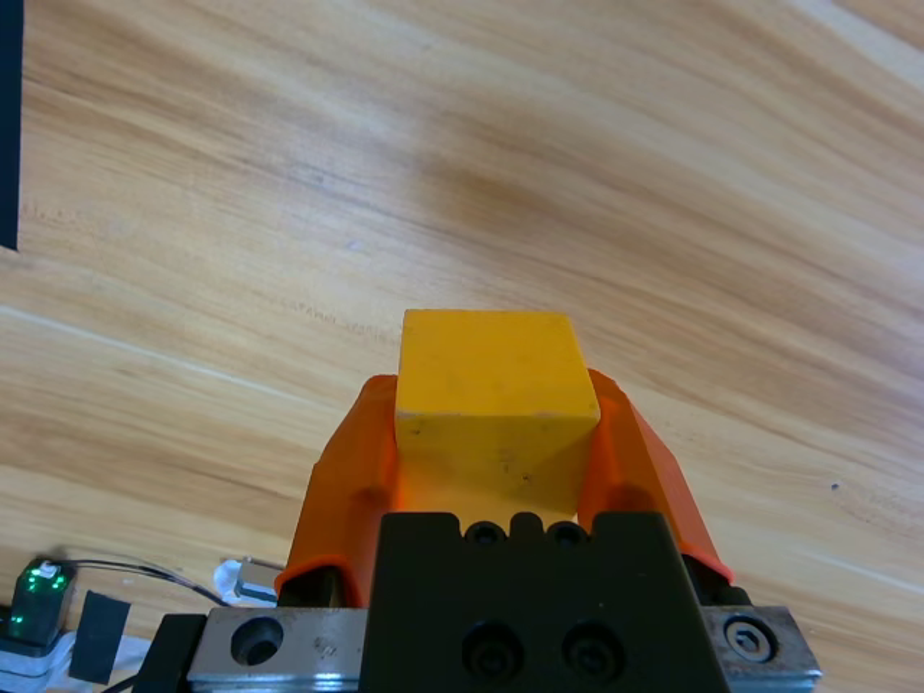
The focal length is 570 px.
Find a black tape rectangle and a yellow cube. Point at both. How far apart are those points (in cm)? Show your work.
Black tape rectangle: at (104, 617), depth ≈ 33.5 cm
Yellow cube: at (498, 412), depth ≈ 11.2 cm
Difference across the image ≈ 26.4 cm
Depth difference = 33.5 - 11.2 = 22.3 cm
Straight-line distance = √(difference across the image² + depth difference²) = √(26.4² + 22.3²) = 34.6 cm
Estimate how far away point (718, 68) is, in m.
0.199
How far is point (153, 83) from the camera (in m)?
0.198
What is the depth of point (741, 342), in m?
0.254
